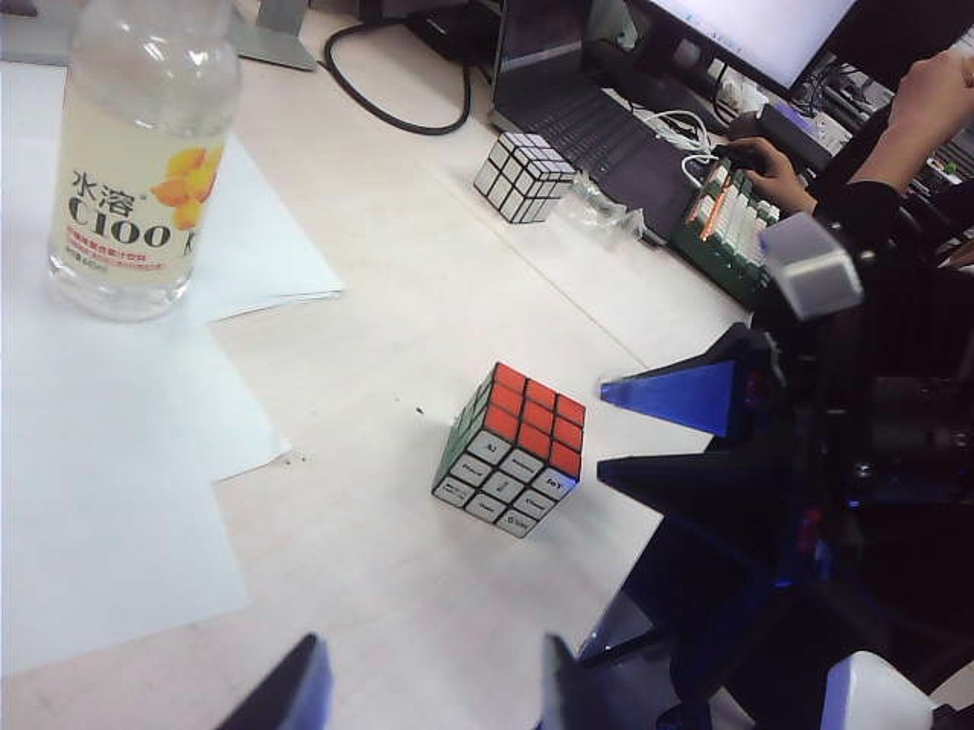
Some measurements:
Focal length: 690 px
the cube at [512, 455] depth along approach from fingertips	20.8 centimeters
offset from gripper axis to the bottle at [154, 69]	left 12.3 centimeters, up 5.1 centimeters
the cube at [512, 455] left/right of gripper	right
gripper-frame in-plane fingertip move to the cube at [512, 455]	right 1.3 centimeters, down 12.1 centimeters
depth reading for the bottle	26.2 centimeters
